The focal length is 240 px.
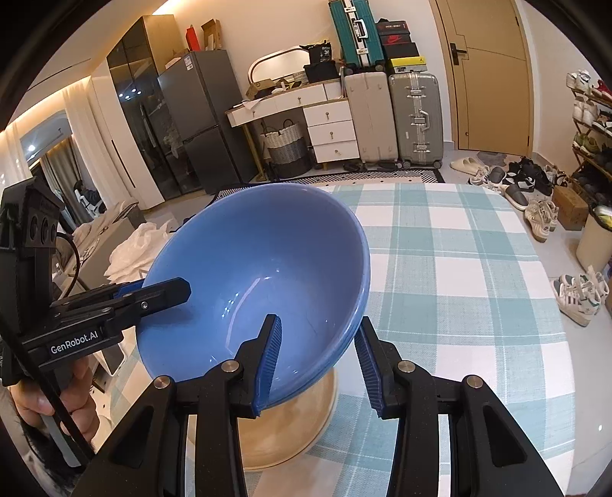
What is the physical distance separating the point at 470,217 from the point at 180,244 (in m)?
0.52

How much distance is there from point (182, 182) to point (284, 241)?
10.260ft

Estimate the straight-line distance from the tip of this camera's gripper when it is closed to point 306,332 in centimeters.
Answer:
5.0

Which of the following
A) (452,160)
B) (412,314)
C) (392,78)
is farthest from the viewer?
(452,160)

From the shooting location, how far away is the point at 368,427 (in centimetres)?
21.5

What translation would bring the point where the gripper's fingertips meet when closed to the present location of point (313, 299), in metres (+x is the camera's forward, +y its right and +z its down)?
(0.058, -0.004, -0.008)

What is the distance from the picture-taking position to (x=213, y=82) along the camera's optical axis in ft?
5.24

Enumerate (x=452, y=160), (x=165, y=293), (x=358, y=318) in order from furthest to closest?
(x=452, y=160)
(x=165, y=293)
(x=358, y=318)

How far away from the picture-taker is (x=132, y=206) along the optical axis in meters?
1.48

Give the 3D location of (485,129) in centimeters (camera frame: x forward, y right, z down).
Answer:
(178.8, 189.1, -151.0)

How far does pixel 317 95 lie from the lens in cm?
156.5

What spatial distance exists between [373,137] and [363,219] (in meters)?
1.61

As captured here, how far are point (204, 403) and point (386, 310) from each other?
0.30m

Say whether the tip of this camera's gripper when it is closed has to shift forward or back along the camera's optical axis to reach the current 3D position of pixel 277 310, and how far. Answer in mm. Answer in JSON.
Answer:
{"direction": "forward", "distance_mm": 68}

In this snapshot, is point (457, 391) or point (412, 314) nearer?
point (457, 391)

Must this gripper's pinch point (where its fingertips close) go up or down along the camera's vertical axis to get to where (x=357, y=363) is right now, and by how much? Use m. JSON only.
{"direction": "down", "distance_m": 0.091}

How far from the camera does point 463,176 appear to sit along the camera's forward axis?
60.74 inches

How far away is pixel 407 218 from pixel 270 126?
2.08 metres

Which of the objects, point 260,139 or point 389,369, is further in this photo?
point 260,139

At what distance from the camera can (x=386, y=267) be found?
38.2cm

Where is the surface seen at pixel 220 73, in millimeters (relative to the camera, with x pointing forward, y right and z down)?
(1619, -981, -1920)

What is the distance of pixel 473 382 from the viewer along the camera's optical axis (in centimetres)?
6.2

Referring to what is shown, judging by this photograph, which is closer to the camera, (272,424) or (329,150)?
(272,424)

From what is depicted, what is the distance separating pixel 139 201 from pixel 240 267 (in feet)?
12.79

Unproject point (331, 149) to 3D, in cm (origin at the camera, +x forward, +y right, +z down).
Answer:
(193.0, 13.1, -103.1)

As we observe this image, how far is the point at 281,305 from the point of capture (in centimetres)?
19.9

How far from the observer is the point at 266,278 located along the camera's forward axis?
0.710 feet
